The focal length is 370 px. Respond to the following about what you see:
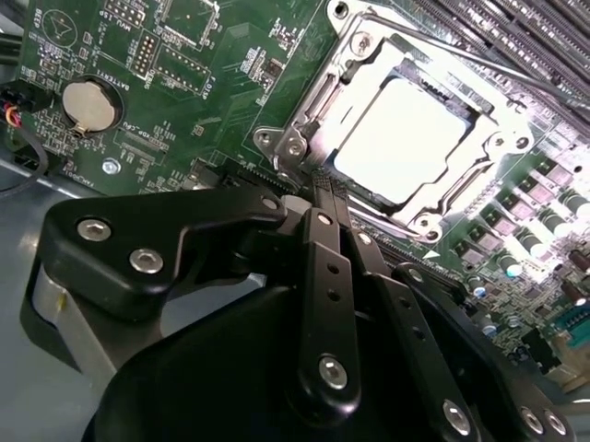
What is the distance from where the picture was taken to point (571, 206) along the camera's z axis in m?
0.165

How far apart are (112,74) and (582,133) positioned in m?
0.192

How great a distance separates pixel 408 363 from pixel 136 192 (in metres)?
0.142

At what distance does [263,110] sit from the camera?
0.487 feet

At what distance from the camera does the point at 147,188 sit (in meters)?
0.168

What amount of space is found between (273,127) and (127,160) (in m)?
0.066

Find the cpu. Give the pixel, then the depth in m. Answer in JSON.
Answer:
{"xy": [406, 138], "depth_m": 0.146}

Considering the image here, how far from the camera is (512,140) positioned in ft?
0.495

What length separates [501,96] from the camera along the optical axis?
14.3 centimetres

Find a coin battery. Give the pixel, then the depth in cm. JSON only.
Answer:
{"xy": [88, 103], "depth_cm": 14.1}

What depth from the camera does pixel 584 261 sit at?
0.179 metres

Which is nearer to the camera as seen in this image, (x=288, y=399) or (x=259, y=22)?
(x=288, y=399)

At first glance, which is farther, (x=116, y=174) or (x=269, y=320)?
(x=116, y=174)

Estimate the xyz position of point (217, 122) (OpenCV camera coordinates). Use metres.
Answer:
(-0.032, -0.040, 0.151)

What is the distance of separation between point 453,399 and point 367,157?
0.331ft

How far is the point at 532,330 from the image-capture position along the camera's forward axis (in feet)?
0.705

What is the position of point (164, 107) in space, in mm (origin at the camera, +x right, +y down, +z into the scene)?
(-52, -46, 148)

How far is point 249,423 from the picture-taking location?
5.7 centimetres

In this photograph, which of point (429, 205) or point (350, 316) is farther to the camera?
point (429, 205)
